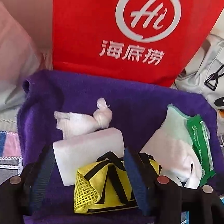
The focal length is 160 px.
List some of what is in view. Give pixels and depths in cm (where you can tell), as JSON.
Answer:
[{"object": "white sponge block", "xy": [89, 149], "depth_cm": 16.8}, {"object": "yellow mesh pouch", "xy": [104, 190]}, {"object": "red Hi paper bag", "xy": [130, 7], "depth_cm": 15.2}, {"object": "knotted white tissue", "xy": [89, 120], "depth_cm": 21.4}, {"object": "green sachet", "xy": [200, 144], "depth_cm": 24.5}, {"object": "purple towel", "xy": [138, 95], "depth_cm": 26.6}]

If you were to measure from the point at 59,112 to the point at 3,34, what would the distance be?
134 millimetres

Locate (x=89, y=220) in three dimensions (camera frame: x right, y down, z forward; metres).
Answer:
(-0.020, 0.117, 0.141)

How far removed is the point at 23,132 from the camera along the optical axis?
0.175 metres

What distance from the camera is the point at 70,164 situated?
0.160m

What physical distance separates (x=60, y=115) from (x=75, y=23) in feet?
0.420

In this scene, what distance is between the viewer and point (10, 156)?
0.579 feet

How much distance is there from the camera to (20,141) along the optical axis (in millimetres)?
171

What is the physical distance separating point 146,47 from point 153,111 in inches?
4.51

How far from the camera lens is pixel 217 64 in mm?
267

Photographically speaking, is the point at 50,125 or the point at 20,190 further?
the point at 50,125

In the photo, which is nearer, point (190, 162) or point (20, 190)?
point (20, 190)

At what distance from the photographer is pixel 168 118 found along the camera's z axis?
259mm

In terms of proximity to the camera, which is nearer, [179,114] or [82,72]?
[82,72]

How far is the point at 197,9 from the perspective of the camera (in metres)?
0.154

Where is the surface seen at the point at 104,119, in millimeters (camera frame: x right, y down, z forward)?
(-11, 11, 228)

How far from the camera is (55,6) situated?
0.141m

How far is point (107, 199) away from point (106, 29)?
20.5 cm
